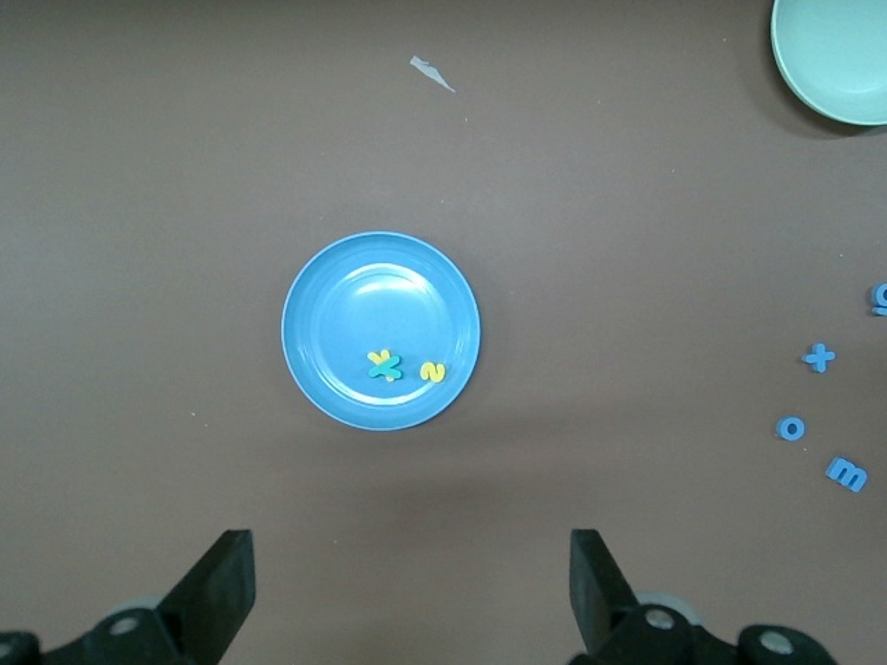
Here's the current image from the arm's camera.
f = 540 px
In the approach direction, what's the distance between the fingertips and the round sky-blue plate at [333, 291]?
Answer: approx. 388 mm
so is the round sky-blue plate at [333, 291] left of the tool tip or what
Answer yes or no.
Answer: yes
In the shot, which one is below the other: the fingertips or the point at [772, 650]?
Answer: the point at [772, 650]
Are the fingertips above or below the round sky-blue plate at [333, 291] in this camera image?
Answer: below
